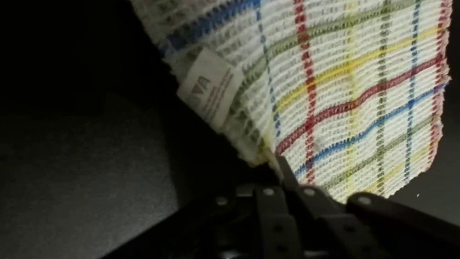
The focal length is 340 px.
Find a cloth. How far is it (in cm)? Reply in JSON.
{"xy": [334, 45], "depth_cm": 19.3}
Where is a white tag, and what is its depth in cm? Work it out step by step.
Position in the image: (207, 89)
Opposite edges: (187, 74), (231, 102)
Apparent span = sqrt((231 - 187)^2 + (102 - 74)^2) = 52 px
True span: about 2.3 cm
Depth = focal length * true span / apparent span = 340 * 2.3 / 52 = 15.0 cm
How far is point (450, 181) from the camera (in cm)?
38.5
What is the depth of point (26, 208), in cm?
14.0
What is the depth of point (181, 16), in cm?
13.8
